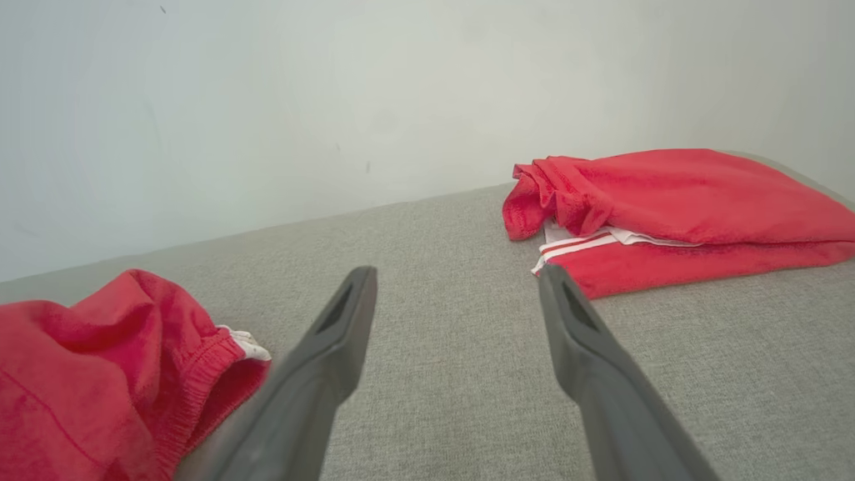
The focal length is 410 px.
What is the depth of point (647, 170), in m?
0.298
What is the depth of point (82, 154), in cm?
53.5
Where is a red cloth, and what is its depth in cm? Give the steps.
Position in the image: (696, 196)
Edge pixels: (507, 231), (848, 209)
Size in pixels = sqrt((848 - 507)^2 + (231 - 209)^2) = 342 px
Real size ≈ 21.3 cm
Depth = focal length * real size / size in pixels = 410 * 21.3 / 342 = 25.5 cm
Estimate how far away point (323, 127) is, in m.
0.530
